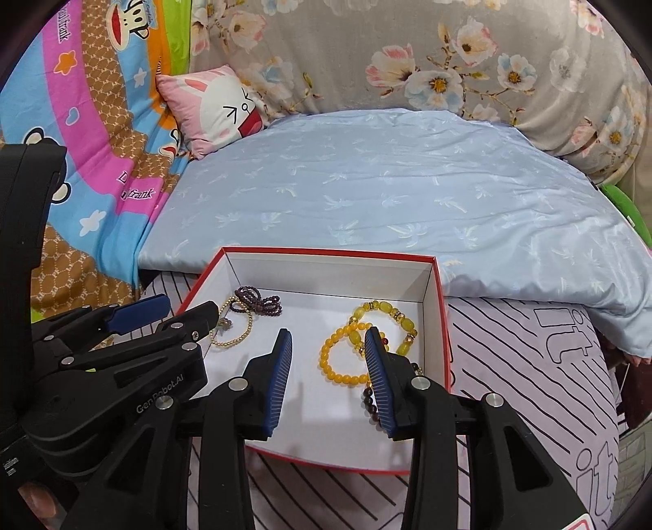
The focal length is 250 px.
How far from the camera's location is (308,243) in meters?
0.31

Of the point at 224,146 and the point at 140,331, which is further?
the point at 224,146

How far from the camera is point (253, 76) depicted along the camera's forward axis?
732 mm

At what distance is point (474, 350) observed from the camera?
8.38 inches

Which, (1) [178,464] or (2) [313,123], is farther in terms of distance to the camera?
(2) [313,123]

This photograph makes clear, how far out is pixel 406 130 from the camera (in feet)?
2.16

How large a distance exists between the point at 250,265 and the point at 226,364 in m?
0.11

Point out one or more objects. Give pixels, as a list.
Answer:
- dark bead strand [369,402]
- orange bead bracelet [338,363]

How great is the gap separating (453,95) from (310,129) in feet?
1.82

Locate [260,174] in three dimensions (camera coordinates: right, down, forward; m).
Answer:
(-0.138, -0.204, 0.478)

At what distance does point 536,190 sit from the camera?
38.2 cm

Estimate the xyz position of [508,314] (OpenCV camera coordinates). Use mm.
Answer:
(208, 46, 234)

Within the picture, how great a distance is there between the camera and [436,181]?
40.2 cm

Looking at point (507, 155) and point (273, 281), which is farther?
point (507, 155)

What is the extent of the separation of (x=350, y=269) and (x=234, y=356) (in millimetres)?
150

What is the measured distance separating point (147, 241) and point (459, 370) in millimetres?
484

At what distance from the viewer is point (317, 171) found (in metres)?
0.46

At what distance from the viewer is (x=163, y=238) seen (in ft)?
1.16
